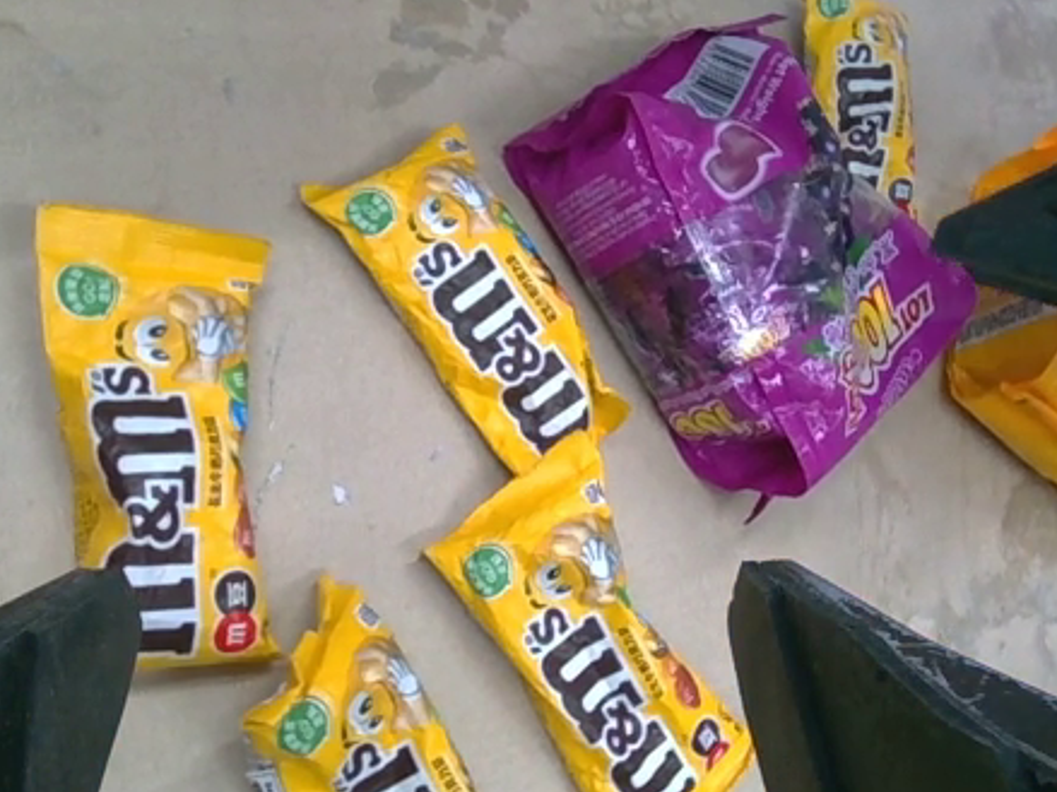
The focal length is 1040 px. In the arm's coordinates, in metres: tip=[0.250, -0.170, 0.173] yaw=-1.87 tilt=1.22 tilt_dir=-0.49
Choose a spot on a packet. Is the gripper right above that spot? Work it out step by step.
Packet: at (152, 280)
Going straight down, the gripper lands at: (198, 671)
Gap right in the image ≈ -0.024 m
Gap up in the image ≈ 0.105 m
Image right, in the arm's axes = (cos(yaw), sin(yaw)) = (cos(-1.87), sin(-1.87)) = (-0.295, -0.956)
Image up, in the arm's axes = (-sin(yaw), cos(yaw)) = (0.956, -0.295)
Move = gap right * image right + gap up * image up = -0.024 * (-0.295, -0.956) + 0.105 * (0.956, -0.295) = (0.107, -0.008) m
Goal = tip + move = (0.250, -0.170) + (0.107, -0.008) = (0.357, -0.178) m
Length of the move = sqrt(0.107^2 + (-0.008)^2) = 0.107 m
Lined up (within 0.02 m)? 0.107 >= 0.02, so no
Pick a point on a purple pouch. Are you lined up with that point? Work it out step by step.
Purple pouch: at (776, 292)
Going straight down, the gripper lands at: (198, 671)
Gap right in the image ≈ 0.166 m
Gap up in the image ≈ 0.126 m
Image right, in the arm's axes = (cos(yaw), sin(yaw)) = (cos(-1.87), sin(-1.87)) = (-0.295, -0.956)
Image up, in the arm's axes = (-sin(yaw), cos(yaw)) = (0.956, -0.295)
Move = gap right * image right + gap up * image up = 0.166 * (-0.295, -0.956) + 0.126 * (0.956, -0.295) = (0.071, -0.196) m
Goal = tip + move = (0.250, -0.170) + (0.071, -0.196) = (0.321, -0.366) m
Length of the move = sqrt(0.071^2 + (-0.196)^2) = 0.208 m
Lined up (within 0.02 m)? 0.208 >= 0.02, so no
